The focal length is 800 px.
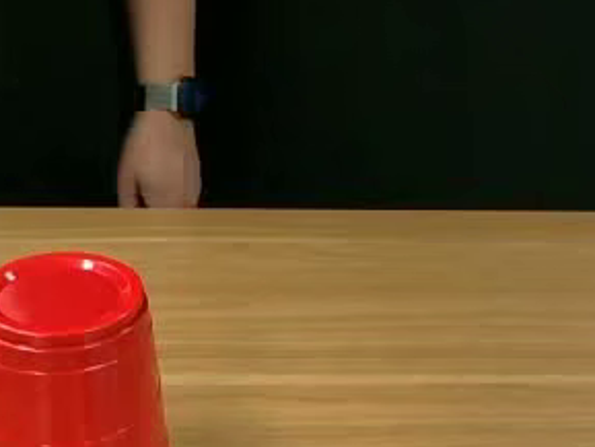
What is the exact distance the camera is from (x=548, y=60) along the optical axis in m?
0.80

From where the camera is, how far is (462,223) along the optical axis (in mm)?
650

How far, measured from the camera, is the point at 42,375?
0.25 meters

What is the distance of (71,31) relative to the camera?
624mm

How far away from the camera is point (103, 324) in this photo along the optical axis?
0.848 ft

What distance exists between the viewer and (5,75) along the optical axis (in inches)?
24.44

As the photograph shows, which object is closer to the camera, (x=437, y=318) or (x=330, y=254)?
(x=437, y=318)

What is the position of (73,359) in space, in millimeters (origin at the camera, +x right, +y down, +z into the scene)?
(-73, 44, 253)

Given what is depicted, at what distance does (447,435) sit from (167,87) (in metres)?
0.38

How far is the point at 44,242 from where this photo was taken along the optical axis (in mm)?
569

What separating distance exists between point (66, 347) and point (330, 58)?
22.17 inches

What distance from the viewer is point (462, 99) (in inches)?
31.69

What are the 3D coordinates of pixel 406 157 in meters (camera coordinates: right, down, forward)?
(0.105, -0.066, 0.821)

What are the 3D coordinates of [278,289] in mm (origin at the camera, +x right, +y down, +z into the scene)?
(-13, 43, 530)

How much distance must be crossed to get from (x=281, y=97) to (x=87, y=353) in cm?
54.7

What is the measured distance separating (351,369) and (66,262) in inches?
8.26

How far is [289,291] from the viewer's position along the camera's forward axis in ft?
1.73

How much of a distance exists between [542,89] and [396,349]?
1.412 feet

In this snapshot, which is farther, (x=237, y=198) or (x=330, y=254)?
(x=237, y=198)

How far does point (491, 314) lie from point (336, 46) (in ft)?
1.11

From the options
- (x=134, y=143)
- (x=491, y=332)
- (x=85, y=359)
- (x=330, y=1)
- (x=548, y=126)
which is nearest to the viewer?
(x=85, y=359)

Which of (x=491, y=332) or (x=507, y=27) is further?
(x=507, y=27)

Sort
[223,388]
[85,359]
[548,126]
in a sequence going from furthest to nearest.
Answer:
[548,126]
[223,388]
[85,359]
